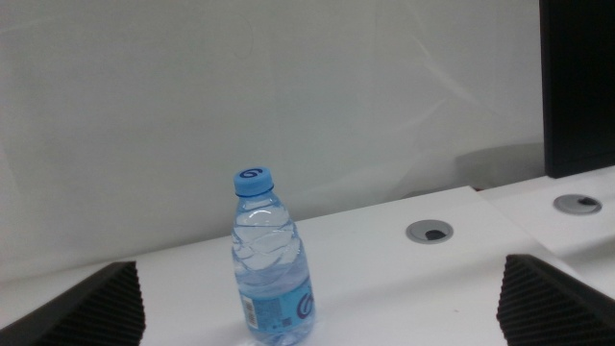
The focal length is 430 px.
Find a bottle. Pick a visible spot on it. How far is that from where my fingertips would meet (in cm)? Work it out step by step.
Where the fingertips would meet: at (327, 292), depth ~ 11.9 cm
Bottle: at (272, 273), depth ~ 37.5 cm
Forward = object depth - fingertip depth = 37.5 - 11.9 = 25.6 cm
Right of the fingertips ~ -3.2 cm
Down from the fingertips ~ 5.2 cm
Distance = sqrt(forward**2 + right**2 + down**2) = sqrt(25.6**2 + (-3.2)**2 + 5.2**2) = 26.3 cm
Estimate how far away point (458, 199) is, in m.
0.629
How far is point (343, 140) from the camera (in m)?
0.640
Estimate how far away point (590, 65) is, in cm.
43.5
